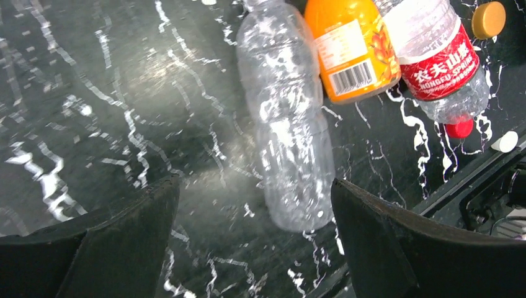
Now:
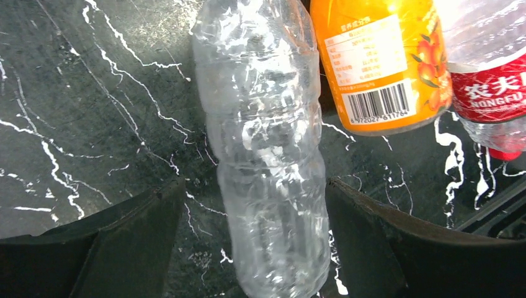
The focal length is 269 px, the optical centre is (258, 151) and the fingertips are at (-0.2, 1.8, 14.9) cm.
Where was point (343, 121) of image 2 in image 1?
[331, 96]
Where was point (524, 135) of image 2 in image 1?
[461, 108]
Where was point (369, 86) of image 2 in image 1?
[345, 66]
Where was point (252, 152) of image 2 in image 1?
[276, 110]
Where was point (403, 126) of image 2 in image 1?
[370, 91]
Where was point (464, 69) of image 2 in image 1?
[410, 61]
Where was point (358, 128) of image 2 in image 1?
[341, 97]
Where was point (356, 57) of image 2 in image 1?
[336, 48]
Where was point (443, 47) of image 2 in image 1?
[390, 40]
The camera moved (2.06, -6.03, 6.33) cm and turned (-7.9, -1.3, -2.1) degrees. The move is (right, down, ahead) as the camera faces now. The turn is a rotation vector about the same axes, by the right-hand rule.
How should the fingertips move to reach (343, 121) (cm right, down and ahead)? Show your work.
Match in image 1: (331, 96)
Lens distortion: small
With the camera's turn undone = (331, 96) rotated by (7.9, 1.3, 2.1) degrees = (343, 58)
Parallax in y = 58 − 121 = -63 px
Pixels from centre = 58 − 151 = -93 px
Depth = (focal length × move down − pixels from centre × move ahead) ÷ parallax = (269 × (-6.03) − (-93) × 6.33) ÷ (-63) = (-1622.07 − (-588.69)) ÷ (-63) = -1033.38 ÷ (-63) = 16.4 cm
Right of the camera = (x − centre x) × depth ÷ focal length = (343 − 258) × 16.4 ÷ 269 = 5.2 cm
Down from the camera = (y − centre y) × depth ÷ focal length = (121 − 151) × 16.4 ÷ 269 = -1.8 cm
From the fingertips = (right, down, depth) − fingertips = (5.2, -1.8, 16.4) − (-0.2, 1.8, 14.9) = (5.4, -3.6, 1.5) cm
Would closing now pinch that exact spot? no
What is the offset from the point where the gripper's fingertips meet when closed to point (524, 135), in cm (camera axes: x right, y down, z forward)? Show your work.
Match in image 1: (461, 108)
Lens distortion: small
With the camera's turn undone = (461, 108) rotated by (7.9, 1.3, 2.1) degrees = (479, 76)
Parallax in y = 76 − 135 = -59 px
Pixels from centre = 76 − 151 = -75 px
Depth = (focal length × move down − pixels from centre × move ahead) ÷ parallax = (269 × (-6.03) − (-75) × 6.33) ÷ (-59) = (-1622.07 − (-474.75)) ÷ (-59) = -1147.32 ÷ (-59) = 19.4 cm
Right of the camera ≈ 19.5 cm
Down from the camera ≈ -1.2 cm
From the fingertips = (right, down, depth) − fingertips = (19.5, -1.2, 19.4) − (-0.2, 1.8, 14.9) = (19.7, -3.0, 4.5) cm
Would closing now pinch that exact spot? no
